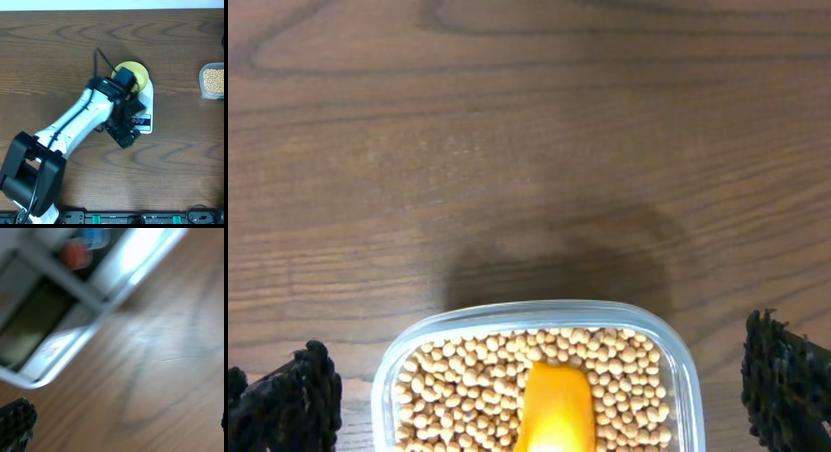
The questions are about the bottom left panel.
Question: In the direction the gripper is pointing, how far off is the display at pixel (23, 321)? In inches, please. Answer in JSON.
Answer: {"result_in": 1.5}

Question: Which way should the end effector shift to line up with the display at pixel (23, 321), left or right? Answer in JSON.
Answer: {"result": "left"}

